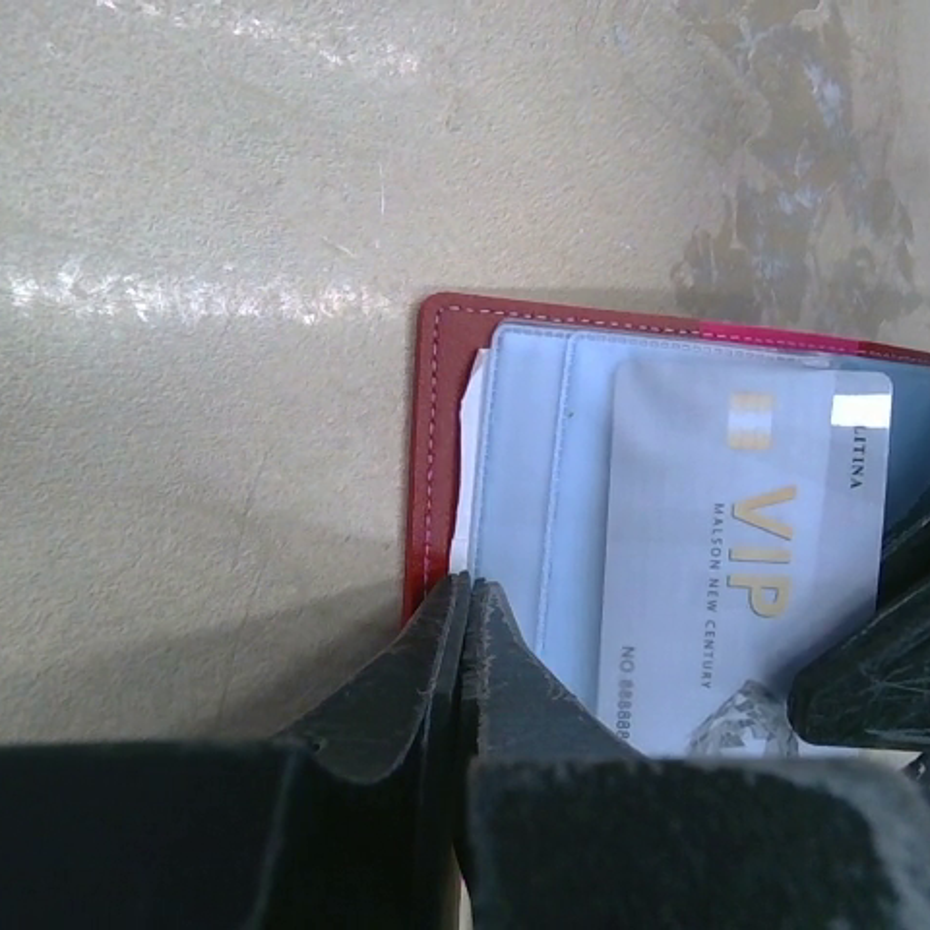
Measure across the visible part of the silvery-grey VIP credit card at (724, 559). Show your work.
True size ≈ 5.2 cm
Edge pixels: (607, 553), (878, 568)
Size in the image = √((878 − 607)² + (568 − 553)²) = 271 px
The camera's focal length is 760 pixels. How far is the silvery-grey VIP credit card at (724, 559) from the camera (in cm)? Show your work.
Depth = focal length × true size / size in the image = 760 × 5.2 / 271 = 14.6 cm
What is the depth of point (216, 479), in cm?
12.3
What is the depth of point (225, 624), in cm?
12.6
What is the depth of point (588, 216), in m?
0.167
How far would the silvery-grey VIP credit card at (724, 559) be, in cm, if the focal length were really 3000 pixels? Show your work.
Depth = focal length × true size / size in the image = 3000 × 5.2 / 271 = 57.6 cm
